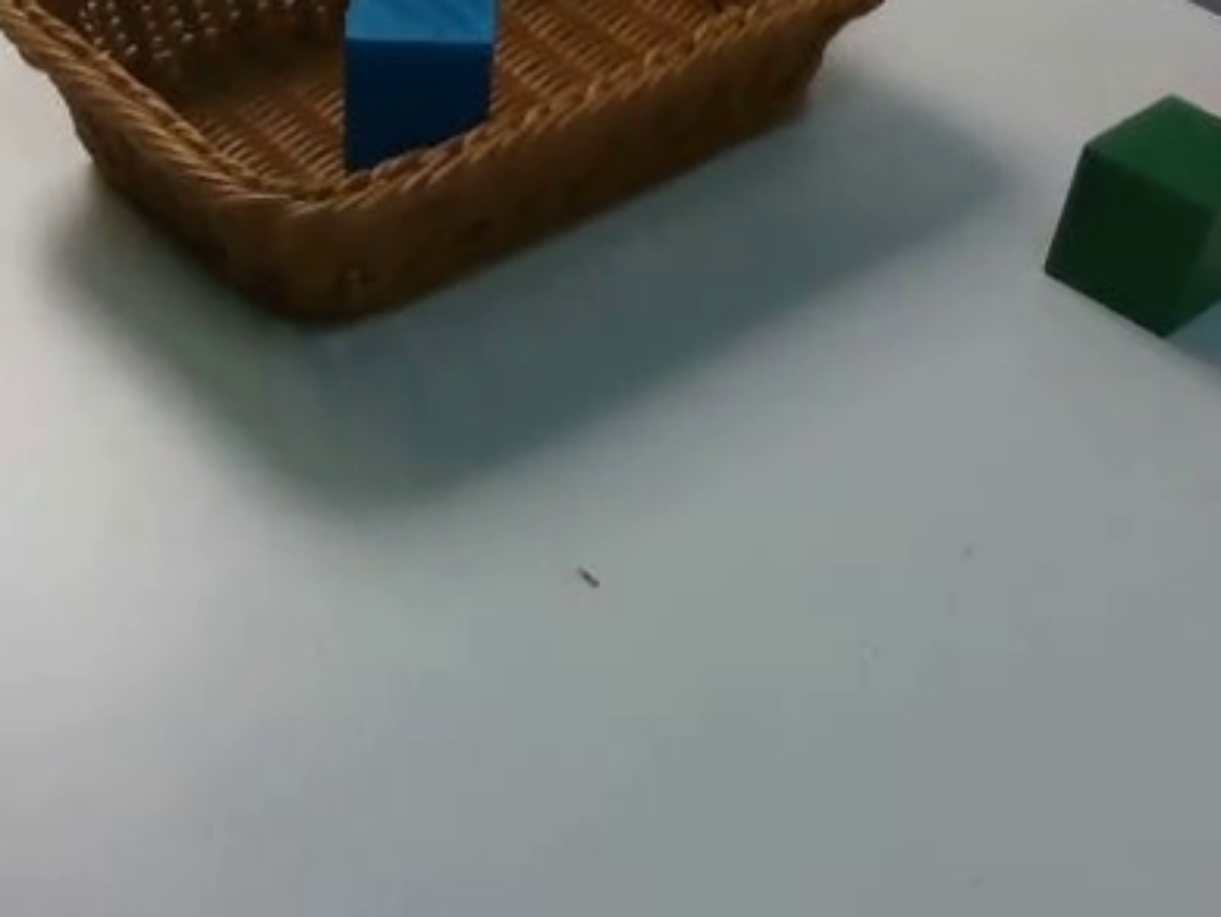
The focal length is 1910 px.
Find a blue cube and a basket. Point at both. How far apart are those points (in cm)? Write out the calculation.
Blue cube: pixel (419, 54), depth ≈ 63.6 cm
Basket: pixel (346, 233), depth ≈ 57.9 cm
Gap across the image ≈ 7.5 cm
Depth gap = 63.6 - 57.9 = 5.7 cm
Total distance = √(gap across the image² + depth gap²) = √(7.5² + 5.7²) = 9.4 cm
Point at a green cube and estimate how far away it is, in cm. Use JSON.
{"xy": [1169, 215], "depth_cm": 61.8}
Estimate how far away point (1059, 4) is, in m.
0.794
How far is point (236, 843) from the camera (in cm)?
48.9
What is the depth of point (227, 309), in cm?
64.0
